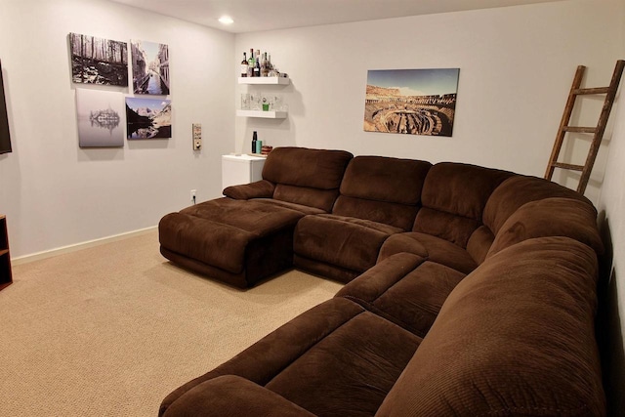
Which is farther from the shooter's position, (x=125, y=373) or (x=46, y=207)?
(x=46, y=207)

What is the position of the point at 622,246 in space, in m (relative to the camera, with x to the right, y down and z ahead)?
(0.95, 0.12, 1.21)

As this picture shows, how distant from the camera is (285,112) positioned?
4953mm

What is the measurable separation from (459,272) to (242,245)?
1499 millimetres

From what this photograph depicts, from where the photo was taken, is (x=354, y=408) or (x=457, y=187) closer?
(x=354, y=408)

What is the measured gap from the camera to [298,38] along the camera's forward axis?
15.4ft

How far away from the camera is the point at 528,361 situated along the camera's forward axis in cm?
63

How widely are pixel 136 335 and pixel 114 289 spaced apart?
75cm

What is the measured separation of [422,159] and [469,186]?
3.66 feet

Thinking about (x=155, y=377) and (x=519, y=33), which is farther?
(x=519, y=33)

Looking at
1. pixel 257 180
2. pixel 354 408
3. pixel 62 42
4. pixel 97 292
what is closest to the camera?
pixel 354 408

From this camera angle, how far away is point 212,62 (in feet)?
16.3

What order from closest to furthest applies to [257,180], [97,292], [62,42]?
1. [97,292]
2. [62,42]
3. [257,180]

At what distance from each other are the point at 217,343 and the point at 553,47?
11.4ft

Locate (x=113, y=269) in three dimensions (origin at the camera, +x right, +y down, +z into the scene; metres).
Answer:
(-1.70, 0.52, 3.39)

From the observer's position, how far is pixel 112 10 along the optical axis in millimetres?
3842

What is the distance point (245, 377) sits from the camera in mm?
1292

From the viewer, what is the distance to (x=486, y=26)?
11.7 ft

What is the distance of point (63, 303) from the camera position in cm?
276

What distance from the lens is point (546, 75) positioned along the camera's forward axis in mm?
3363

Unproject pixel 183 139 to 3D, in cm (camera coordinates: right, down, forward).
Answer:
(-155, -83, 474)

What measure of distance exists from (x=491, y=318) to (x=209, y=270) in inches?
104

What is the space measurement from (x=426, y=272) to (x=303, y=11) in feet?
9.76
